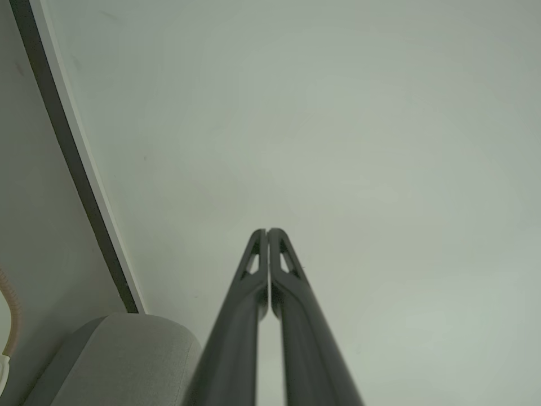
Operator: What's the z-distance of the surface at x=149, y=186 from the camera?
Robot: ~682 mm
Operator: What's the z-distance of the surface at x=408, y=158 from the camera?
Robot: ~642 mm
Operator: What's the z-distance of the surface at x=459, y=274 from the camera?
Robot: ~815 mm
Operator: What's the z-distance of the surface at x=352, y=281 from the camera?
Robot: ~835 mm
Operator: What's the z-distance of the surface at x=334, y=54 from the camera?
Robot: ~539 mm
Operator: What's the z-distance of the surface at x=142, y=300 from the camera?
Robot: ~893 mm
